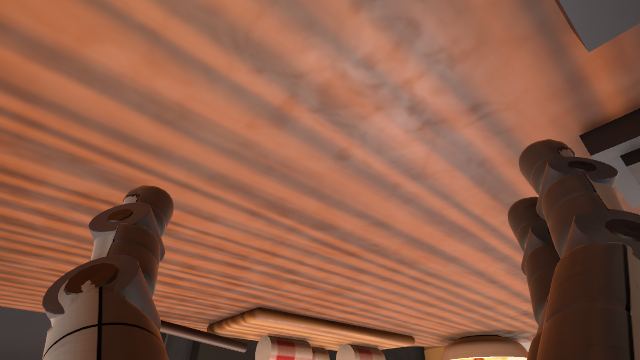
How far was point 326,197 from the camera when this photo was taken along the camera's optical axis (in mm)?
362

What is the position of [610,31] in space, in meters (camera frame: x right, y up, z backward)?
(0.156, 0.080, -0.176)

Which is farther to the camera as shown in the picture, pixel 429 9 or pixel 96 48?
pixel 96 48

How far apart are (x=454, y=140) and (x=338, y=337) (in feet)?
2.672

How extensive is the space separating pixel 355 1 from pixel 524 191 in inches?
11.04

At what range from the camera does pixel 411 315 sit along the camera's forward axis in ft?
2.733

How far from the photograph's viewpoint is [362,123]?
0.266 m

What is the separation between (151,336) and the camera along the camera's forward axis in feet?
0.223

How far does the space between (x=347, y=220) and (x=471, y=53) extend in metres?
0.243

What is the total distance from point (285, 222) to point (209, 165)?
134 millimetres

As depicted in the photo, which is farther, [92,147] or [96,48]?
[92,147]

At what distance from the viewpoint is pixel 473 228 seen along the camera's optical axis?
42.2 cm

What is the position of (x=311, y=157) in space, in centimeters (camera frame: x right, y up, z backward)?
(-0.8, 2.1, -30.3)

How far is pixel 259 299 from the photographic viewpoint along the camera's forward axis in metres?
0.715

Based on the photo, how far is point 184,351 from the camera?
1.631 meters

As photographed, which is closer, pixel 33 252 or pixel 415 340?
pixel 33 252

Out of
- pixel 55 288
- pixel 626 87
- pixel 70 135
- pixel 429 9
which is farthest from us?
pixel 70 135

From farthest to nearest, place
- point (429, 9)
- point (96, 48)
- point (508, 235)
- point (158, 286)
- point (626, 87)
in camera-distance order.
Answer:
point (158, 286)
point (508, 235)
point (626, 87)
point (96, 48)
point (429, 9)

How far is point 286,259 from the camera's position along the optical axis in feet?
1.696

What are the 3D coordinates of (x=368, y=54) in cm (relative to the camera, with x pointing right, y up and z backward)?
(3.2, 8.2, -21.4)

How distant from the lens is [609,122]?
26.3 cm

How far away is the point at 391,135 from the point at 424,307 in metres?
0.618

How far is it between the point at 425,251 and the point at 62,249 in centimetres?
54.1
